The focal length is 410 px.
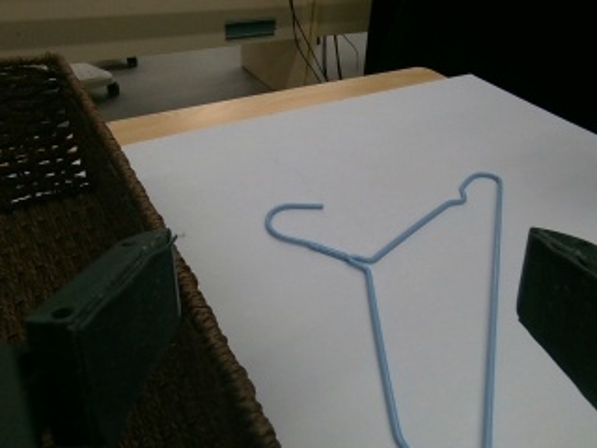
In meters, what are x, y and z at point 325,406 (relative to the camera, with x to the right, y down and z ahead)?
(0.016, 0.108, 0.239)

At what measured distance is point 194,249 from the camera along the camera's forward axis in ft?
1.071

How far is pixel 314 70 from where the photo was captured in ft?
5.656

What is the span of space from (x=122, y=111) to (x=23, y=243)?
4.962ft

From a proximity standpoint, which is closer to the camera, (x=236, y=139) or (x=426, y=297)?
(x=426, y=297)

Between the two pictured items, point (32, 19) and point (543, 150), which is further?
point (32, 19)

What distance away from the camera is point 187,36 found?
4.511 ft

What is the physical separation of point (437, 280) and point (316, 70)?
5.200 feet

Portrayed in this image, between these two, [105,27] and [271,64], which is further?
[271,64]

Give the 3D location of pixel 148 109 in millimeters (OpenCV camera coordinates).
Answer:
(-618, -473, 1678)

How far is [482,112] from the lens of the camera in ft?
1.869

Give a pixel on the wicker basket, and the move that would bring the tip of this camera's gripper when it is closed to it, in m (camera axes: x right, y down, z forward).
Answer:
[6, 232], offset (-0.238, -0.001, 0.203)

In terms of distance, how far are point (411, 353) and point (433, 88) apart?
18.86 inches

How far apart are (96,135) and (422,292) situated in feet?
0.812

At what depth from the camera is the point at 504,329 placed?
291mm

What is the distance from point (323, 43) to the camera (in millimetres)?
1787

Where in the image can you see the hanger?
(362, 262)

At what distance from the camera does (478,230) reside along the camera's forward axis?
373 millimetres

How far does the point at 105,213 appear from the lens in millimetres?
329
